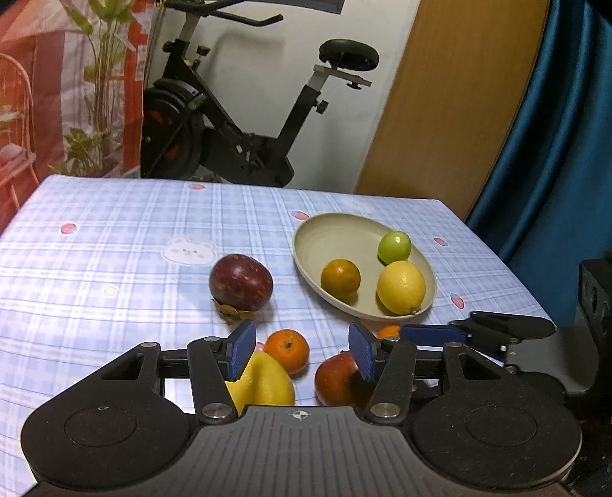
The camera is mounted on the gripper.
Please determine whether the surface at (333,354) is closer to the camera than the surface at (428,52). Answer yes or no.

Yes

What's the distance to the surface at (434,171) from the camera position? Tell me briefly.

It's about 24.9 inches away.

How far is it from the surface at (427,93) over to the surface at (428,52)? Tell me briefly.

About 4.1 inches, straight-line.

